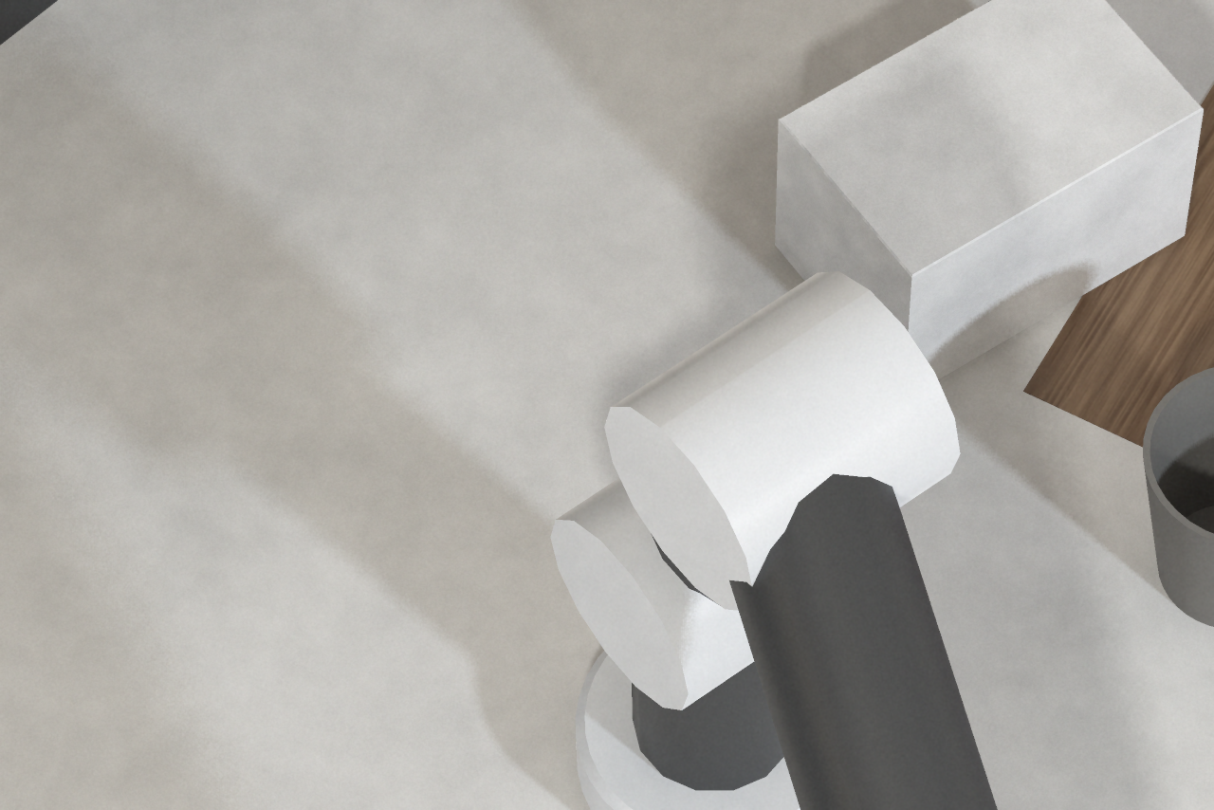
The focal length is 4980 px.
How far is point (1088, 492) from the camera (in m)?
2.159
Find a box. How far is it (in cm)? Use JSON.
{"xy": [990, 171], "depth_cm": 212.7}
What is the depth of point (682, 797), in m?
2.045
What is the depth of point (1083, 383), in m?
2.187
